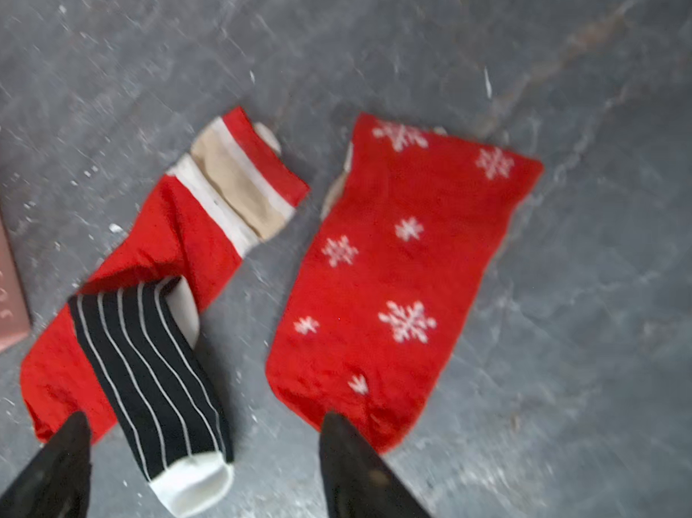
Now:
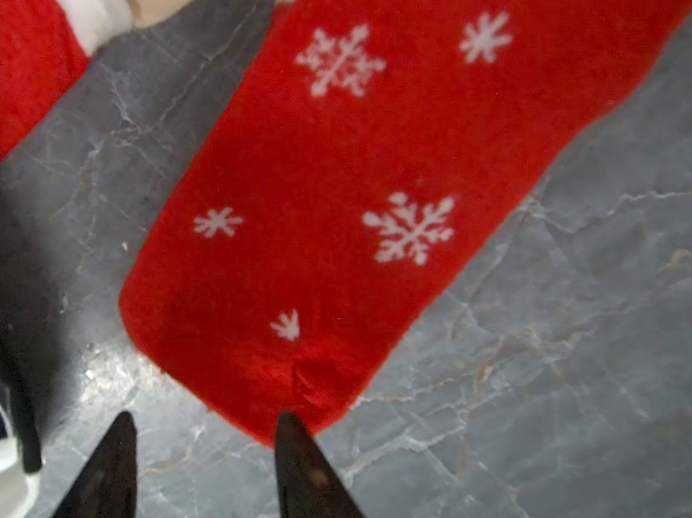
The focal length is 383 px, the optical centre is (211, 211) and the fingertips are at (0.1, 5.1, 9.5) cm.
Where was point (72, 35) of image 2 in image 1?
[234, 250]
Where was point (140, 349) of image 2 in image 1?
[279, 399]
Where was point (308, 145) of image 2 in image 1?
[337, 286]
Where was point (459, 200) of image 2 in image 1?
[426, 303]
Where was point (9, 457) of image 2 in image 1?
[217, 461]
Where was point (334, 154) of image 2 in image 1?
[350, 289]
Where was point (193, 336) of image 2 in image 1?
[306, 390]
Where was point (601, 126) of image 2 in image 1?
[538, 250]
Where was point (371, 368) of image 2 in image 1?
[416, 410]
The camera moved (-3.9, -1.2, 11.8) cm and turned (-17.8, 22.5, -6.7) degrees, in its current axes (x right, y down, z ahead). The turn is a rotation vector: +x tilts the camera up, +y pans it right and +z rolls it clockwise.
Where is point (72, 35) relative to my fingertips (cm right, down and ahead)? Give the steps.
In image 1: (234, 250)
Lens distortion: small, but non-square pixels can throw off triangulation
Estimated depth ≈ 9.2 cm
Right of the camera ≈ -3.4 cm
Down from the camera ≈ -4.0 cm
From the fingertips = (right, down, depth) − fingertips = (-3.4, -4.0, 9.2) − (0.1, 5.1, 9.5) = (-3.5, -9.1, -0.3) cm
Between the fingers? no
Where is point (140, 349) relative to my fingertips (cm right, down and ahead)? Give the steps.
In image 1: (279, 399)
Lens distortion: small, but non-square pixels can throw off triangulation
Estimated depth ≈ 11.1 cm
Right of the camera ≈ -2.1 cm
Down from the camera ≈ 3.7 cm
From the fingertips = (right, down, depth) − fingertips = (-2.1, 3.7, 11.1) − (0.1, 5.1, 9.5) = (-2.2, -1.4, 1.6) cm
Between the fingers? no
